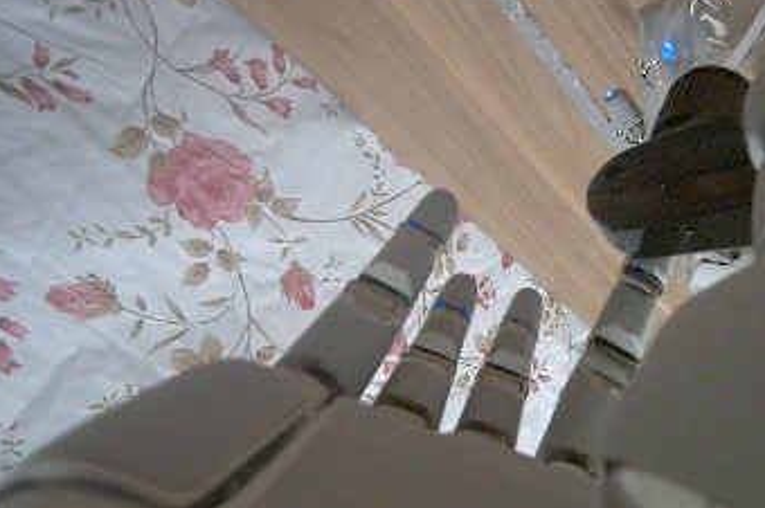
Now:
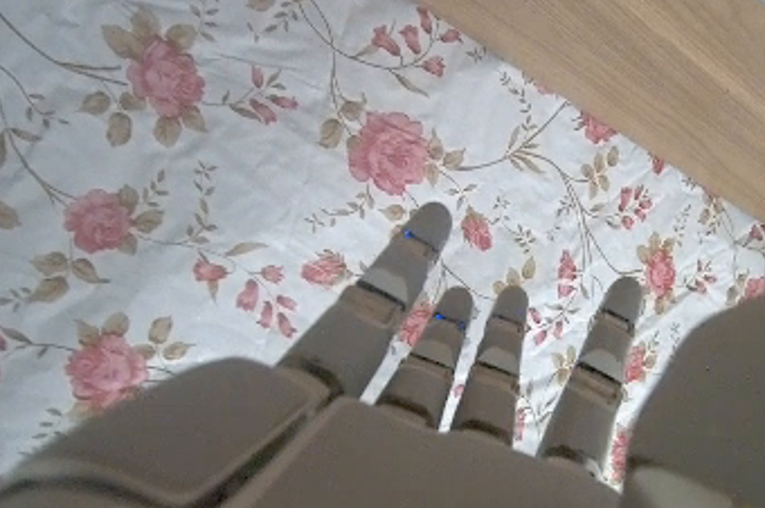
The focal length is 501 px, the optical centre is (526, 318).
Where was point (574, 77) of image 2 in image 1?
[430, 157]
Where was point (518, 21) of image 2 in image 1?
[378, 88]
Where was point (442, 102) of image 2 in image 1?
[282, 144]
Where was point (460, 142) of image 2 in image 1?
[296, 191]
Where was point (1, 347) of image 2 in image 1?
out of view
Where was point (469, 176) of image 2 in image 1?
[300, 228]
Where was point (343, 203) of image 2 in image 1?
[128, 224]
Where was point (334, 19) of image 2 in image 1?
[164, 24]
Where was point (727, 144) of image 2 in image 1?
[568, 255]
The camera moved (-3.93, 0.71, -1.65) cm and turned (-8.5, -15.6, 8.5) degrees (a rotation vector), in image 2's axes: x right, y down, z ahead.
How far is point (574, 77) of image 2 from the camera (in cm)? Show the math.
Match in image 1: (430, 157)
Lens distortion: small, but non-square pixels can throw off triangulation
Depth ≈ 55.1 cm
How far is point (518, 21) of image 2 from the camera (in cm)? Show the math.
Match in image 1: (378, 88)
Lens distortion: small, but non-square pixels can throw off triangulation
Depth ≈ 49.1 cm
